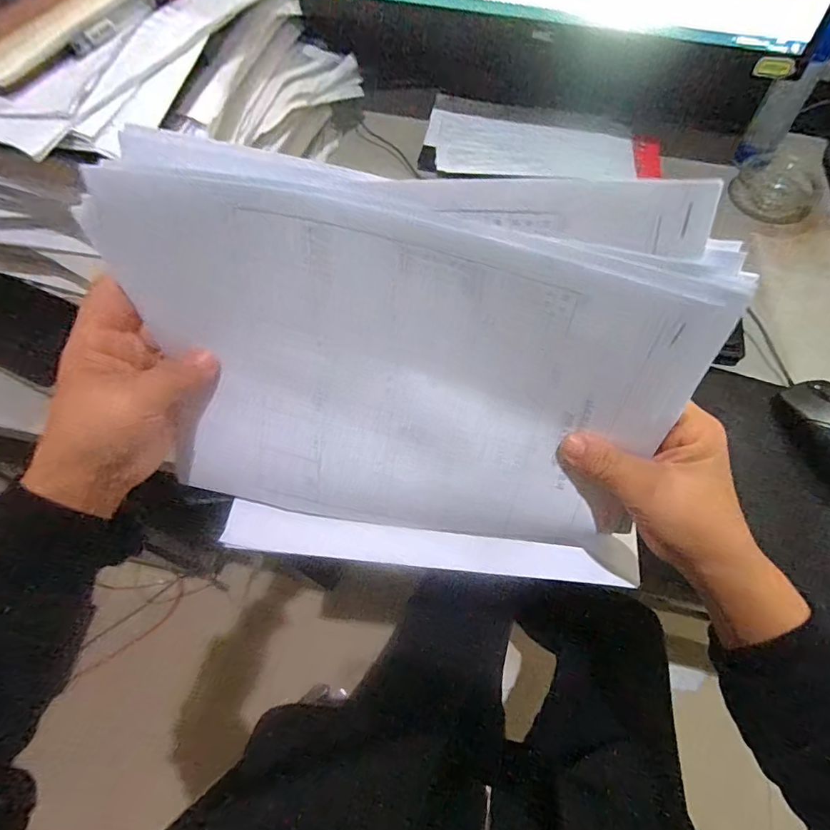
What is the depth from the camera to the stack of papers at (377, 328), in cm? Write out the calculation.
Edges: (79, 222), (756, 286)
Actual size across the line of sight ≈ 39.7 cm
Apparent size = sqrt((756 - 79)^2 + (286 - 222)^2) = 680 px
Focal length ≈ 470 px
Distance from the camera = focal length * actual size / apparent size = 470 * 39.7 / 680 = 27.4 cm
